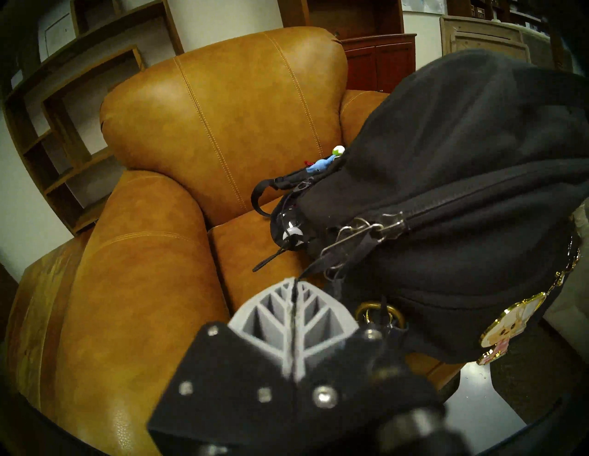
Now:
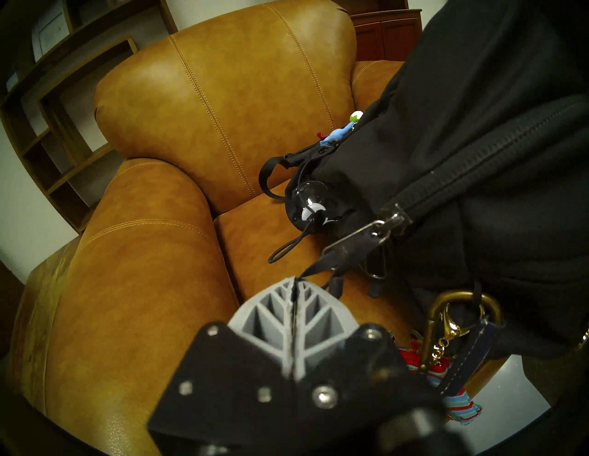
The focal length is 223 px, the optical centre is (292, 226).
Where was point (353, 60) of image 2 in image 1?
[343, 89]
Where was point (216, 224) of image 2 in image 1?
[209, 236]
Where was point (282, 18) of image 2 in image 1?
[280, 49]
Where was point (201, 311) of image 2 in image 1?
[198, 311]
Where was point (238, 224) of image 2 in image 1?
[230, 237]
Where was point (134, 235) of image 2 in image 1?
[141, 245]
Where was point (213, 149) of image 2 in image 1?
[211, 167]
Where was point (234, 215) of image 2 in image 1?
[227, 228]
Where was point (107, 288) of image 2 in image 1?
[119, 289]
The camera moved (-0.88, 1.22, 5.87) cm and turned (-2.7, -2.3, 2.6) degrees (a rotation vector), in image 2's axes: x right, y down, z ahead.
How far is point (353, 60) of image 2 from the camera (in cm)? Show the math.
Same point in image 1: (343, 89)
Lens distortion: too large to triangulate
Estimated depth ≈ 64.1 cm
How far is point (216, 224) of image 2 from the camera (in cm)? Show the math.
Same point in image 1: (209, 236)
Lens distortion: small
With the camera's turn undone = (209, 236) rotated by (2.7, 2.3, -2.6) degrees = (219, 229)
Shift in y = 229 - 224 = 5 px, too small to triangulate
Estimated depth ≈ 51.1 cm
